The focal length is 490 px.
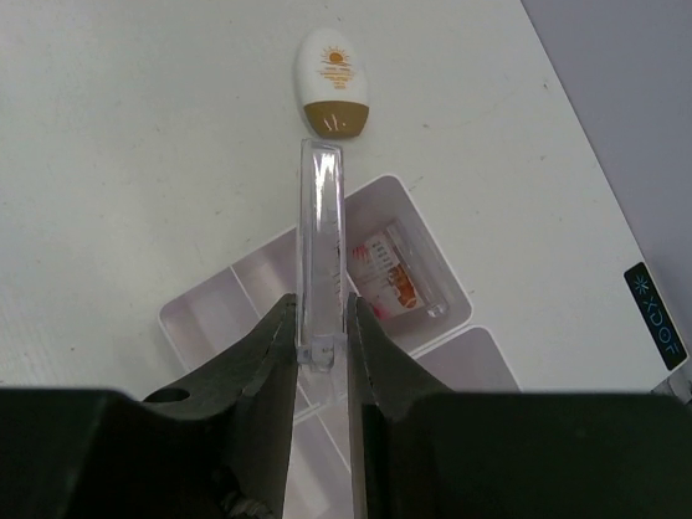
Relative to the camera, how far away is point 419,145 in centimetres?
43.9

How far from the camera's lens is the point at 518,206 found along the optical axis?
464 millimetres

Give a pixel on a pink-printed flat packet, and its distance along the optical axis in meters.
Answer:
(388,272), 0.295 meters

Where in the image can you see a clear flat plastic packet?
[322, 222]

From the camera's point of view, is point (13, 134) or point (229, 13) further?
point (229, 13)

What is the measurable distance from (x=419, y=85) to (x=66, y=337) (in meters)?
0.357

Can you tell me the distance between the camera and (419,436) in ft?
0.116

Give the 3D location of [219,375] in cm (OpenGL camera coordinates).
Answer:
(-2.3, -2.1, -8.7)

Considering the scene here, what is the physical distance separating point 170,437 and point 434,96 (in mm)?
454

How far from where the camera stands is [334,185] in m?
0.139

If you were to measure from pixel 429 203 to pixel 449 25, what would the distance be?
7.36 inches

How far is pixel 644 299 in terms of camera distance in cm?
49.8

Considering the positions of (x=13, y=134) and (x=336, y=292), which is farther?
(x=13, y=134)

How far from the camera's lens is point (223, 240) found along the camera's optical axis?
14.47 inches

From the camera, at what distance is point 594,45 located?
46.4cm

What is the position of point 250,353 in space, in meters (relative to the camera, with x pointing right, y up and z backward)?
(-0.019, -0.019, -0.099)

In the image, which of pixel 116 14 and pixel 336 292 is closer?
pixel 336 292

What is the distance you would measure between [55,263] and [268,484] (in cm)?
30.6

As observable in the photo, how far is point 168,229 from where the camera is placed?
35.6 centimetres
